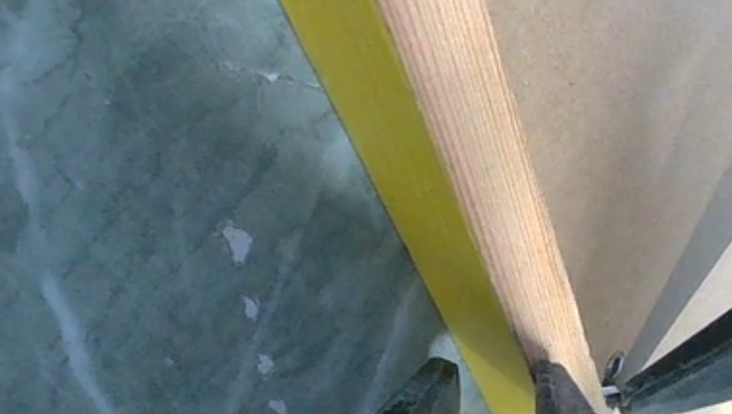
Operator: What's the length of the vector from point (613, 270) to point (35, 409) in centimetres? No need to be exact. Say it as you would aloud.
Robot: twelve centimetres
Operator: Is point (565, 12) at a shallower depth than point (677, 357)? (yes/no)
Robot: yes
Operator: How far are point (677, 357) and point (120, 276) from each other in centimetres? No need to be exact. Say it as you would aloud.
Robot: twelve centimetres
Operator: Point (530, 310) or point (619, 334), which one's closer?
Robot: point (530, 310)
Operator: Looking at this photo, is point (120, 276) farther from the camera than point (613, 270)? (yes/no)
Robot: no
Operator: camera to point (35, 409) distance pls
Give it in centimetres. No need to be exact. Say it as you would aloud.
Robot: ten centimetres
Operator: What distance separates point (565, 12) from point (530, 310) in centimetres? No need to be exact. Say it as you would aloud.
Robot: five centimetres
